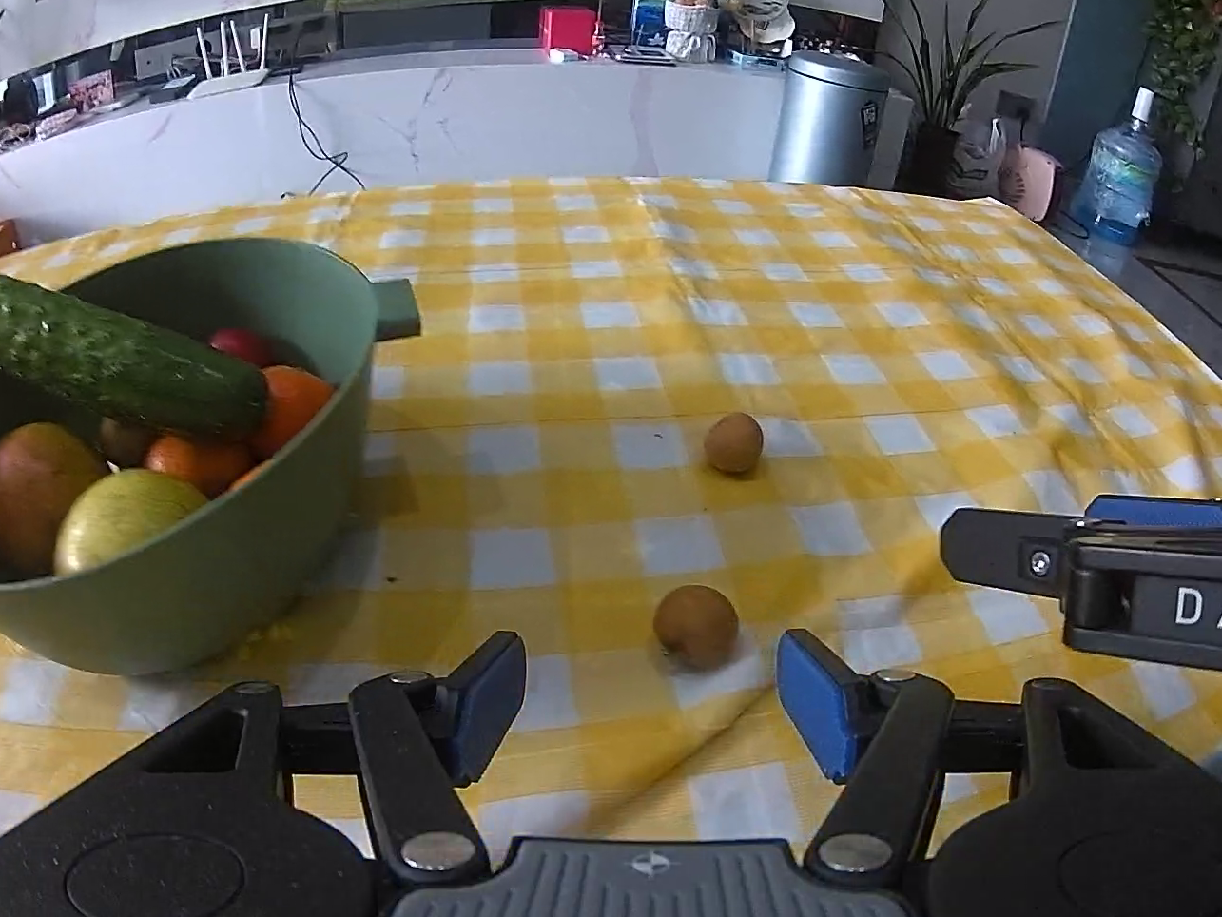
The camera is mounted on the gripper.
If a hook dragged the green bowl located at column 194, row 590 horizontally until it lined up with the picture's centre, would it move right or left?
Right
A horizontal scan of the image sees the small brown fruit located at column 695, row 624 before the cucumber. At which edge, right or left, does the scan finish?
Left
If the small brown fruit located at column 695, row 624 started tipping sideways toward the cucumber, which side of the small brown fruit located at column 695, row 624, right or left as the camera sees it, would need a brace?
Left
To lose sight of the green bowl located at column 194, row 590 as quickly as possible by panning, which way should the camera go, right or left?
Right
